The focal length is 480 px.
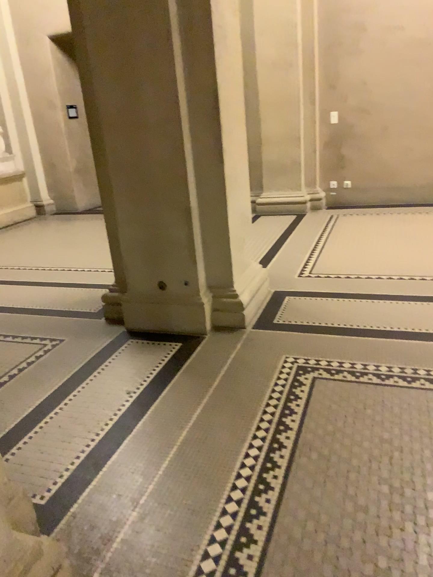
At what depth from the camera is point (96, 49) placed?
2846 mm

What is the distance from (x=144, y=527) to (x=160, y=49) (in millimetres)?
2356

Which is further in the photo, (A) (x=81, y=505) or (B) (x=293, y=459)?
(B) (x=293, y=459)

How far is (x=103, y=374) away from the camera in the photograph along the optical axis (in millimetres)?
2754

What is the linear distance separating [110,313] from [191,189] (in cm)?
114

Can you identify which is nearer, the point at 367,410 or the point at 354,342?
the point at 367,410

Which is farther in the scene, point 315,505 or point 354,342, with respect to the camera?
point 354,342

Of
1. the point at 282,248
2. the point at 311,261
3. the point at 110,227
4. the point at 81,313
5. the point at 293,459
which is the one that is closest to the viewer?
the point at 293,459

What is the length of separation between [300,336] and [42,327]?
74.3 inches

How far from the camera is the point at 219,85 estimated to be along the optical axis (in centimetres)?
291

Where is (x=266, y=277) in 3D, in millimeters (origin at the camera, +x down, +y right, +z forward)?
(-38, 393, 3709)

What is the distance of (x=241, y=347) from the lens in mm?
2910

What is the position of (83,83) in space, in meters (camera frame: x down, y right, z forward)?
(-1.31, -0.87, 3.15)

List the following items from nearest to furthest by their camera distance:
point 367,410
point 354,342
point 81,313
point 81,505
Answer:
point 81,505 < point 367,410 < point 354,342 < point 81,313

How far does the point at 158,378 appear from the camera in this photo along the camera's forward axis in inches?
104

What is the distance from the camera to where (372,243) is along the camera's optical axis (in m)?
4.65

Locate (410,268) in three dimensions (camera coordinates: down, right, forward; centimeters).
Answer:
(-11, 160, 393)

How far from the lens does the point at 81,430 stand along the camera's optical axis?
7.41 feet

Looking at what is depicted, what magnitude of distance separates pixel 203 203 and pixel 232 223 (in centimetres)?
24

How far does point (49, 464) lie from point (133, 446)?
14.0 inches

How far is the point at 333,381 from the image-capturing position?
8.11ft

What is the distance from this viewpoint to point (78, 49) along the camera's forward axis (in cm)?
306

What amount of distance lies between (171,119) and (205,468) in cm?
191
